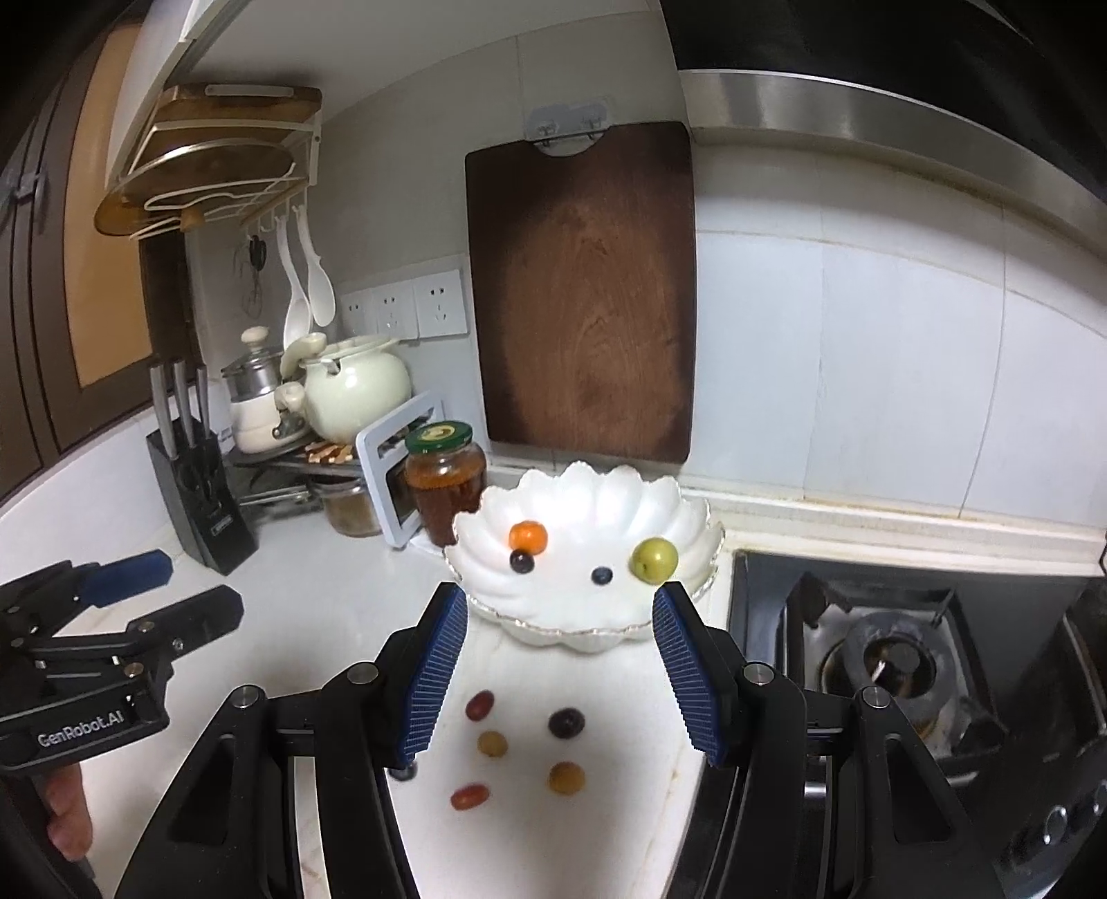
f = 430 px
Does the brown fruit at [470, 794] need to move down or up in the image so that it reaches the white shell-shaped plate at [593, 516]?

Up

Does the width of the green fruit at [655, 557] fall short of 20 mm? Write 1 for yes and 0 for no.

0

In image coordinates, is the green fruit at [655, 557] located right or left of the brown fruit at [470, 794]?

Right

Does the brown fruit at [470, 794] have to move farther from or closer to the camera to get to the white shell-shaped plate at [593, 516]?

Farther

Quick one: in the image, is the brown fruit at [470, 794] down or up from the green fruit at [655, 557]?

Down

